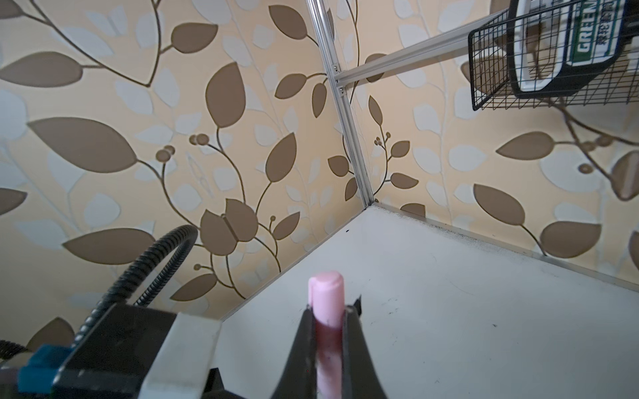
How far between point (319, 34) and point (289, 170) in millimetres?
388

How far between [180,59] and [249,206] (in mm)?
368

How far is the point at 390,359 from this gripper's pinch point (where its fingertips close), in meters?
0.382

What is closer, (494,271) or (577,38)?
(577,38)

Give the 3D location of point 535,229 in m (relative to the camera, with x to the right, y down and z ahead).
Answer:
(0.429, 0.069, 0.462)

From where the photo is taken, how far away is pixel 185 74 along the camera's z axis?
51.5 cm

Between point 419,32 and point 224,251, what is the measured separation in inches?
27.42

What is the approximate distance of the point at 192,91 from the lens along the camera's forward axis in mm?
530

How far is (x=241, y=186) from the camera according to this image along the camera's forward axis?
62.8 cm

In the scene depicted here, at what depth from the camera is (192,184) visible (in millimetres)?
563

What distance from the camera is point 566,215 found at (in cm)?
41.0

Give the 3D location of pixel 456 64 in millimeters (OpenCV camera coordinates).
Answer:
(252, -239, 438)

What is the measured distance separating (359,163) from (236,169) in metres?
0.420

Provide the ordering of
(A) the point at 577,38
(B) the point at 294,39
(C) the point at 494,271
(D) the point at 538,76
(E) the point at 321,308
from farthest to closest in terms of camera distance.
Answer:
(B) the point at 294,39, (C) the point at 494,271, (D) the point at 538,76, (A) the point at 577,38, (E) the point at 321,308

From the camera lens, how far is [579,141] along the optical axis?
13.85 inches

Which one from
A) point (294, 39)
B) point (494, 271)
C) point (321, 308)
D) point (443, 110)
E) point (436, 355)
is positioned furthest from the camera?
point (294, 39)

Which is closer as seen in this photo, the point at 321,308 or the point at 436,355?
the point at 321,308

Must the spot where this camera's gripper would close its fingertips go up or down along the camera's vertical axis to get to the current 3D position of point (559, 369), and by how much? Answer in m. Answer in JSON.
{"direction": "down", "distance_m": 0.178}

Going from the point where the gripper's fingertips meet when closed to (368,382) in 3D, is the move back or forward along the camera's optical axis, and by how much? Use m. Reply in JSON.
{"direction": "back", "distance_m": 0.038}

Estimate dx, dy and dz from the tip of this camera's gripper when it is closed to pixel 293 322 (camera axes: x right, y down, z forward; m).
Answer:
(-0.078, 0.227, 0.422)

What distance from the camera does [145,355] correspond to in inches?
3.26

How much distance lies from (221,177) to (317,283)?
0.588 meters

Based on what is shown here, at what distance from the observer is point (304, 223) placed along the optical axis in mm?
764

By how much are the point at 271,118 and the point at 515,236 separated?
2.182 feet

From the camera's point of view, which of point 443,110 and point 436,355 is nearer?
point 436,355

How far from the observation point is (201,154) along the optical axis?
0.561 meters

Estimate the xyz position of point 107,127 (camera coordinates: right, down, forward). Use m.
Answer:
(-0.455, -0.129, 0.462)
